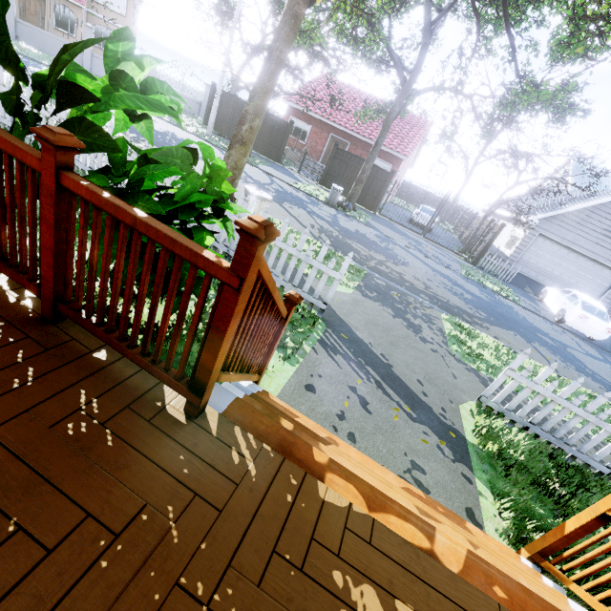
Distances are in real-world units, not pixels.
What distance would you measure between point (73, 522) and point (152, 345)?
206cm

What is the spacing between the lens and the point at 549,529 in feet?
10.0

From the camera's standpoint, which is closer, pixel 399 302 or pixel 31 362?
pixel 31 362

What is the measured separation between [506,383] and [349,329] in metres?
3.53

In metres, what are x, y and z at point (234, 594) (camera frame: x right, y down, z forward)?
(-0.27, 1.11, 1.18)

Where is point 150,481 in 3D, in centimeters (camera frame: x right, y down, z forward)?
(-70, 79, 137)

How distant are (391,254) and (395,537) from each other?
11.3m

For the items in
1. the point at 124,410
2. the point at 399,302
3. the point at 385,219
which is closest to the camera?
the point at 124,410

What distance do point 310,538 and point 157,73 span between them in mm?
55003

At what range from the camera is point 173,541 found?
4.04ft

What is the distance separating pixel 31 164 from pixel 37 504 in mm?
1505

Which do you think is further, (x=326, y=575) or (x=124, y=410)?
(x=124, y=410)

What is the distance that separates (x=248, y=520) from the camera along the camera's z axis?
1.40m

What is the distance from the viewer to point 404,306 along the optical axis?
741 centimetres

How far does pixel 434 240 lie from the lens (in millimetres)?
19766

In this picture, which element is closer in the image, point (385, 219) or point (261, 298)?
point (261, 298)

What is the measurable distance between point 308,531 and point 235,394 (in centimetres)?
88

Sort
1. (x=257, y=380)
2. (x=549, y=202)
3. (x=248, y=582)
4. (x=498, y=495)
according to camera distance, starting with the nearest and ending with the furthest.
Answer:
1. (x=248, y=582)
2. (x=257, y=380)
3. (x=498, y=495)
4. (x=549, y=202)

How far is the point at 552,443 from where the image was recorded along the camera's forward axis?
4.53m

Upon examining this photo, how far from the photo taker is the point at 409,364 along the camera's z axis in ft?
16.7

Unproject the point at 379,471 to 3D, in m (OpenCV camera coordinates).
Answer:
(0.62, 1.39, 2.55)

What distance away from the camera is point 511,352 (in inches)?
312

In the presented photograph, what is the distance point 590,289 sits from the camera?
712 inches
